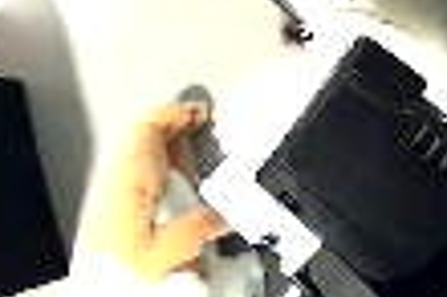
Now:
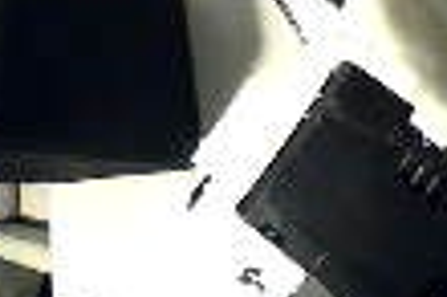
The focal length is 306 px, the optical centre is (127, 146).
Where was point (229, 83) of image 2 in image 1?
[72, 188]
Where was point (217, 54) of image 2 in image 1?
[58, 159]
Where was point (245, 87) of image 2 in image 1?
[85, 191]
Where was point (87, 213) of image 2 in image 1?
out of view
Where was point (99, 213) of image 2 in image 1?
out of view
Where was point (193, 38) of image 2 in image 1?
[38, 144]
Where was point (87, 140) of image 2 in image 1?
out of view
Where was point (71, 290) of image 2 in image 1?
out of view
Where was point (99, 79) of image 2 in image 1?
out of view
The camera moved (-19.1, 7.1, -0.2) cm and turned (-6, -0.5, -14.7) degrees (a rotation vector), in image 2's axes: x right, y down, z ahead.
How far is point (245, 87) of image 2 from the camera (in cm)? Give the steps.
Same point in image 1: (85, 191)
Lens distortion: too large to triangulate
Estimated depth ≈ 34.4 cm
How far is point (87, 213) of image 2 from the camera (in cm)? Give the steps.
Same point in image 1: out of view, so can't triangulate
Estimated depth ≈ 46.3 cm
